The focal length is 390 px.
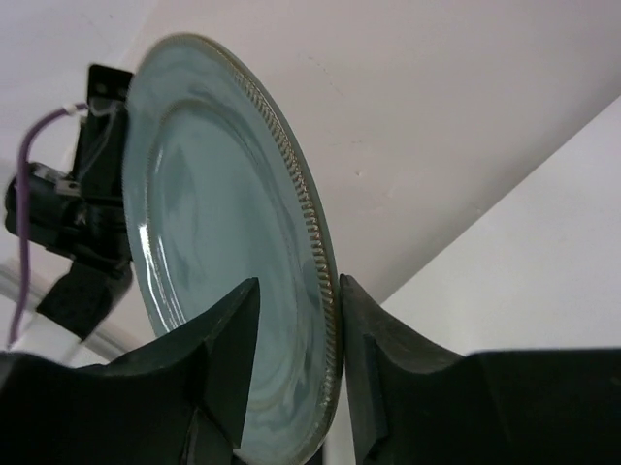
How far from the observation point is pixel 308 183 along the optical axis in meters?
0.130

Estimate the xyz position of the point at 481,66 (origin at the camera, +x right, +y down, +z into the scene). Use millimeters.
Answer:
(241, -241, 541)

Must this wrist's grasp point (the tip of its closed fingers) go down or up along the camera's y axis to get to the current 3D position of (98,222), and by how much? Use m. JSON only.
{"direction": "up", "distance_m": 0.031}

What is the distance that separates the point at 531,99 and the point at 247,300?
593 millimetres

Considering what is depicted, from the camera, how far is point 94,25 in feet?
1.760

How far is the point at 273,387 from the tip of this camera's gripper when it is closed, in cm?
5.7

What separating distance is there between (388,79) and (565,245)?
0.322m

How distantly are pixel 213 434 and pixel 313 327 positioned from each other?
0.062m

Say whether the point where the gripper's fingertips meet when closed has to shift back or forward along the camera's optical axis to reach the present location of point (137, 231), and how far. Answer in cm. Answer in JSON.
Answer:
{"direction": "forward", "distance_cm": 13.5}

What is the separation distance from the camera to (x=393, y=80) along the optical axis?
557 mm

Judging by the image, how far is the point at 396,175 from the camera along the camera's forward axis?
0.612 meters

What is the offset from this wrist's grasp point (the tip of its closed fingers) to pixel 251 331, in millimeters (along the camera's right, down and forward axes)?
(-15, 13, -23)

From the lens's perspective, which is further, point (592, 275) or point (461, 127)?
point (461, 127)

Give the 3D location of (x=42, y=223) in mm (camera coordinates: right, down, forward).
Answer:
(-253, -11, 356)

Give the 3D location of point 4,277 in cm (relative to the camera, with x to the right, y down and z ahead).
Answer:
(-53.6, 7.4, 65.9)

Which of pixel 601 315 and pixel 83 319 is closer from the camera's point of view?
pixel 601 315

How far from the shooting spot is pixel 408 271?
2.219 ft

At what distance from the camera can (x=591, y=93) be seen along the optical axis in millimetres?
546

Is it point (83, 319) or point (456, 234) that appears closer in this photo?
point (83, 319)

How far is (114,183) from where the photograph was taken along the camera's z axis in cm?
28.7

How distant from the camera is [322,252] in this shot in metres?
0.128

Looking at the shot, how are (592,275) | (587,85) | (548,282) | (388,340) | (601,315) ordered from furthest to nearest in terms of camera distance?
(587,85) > (548,282) > (592,275) > (601,315) > (388,340)

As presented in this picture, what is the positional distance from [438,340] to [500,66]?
39.3 cm

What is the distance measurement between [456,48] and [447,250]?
0.295m

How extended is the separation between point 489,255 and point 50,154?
67.9 centimetres

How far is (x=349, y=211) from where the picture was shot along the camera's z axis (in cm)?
64.1

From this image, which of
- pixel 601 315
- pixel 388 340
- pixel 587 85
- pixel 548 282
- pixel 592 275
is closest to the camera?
pixel 388 340
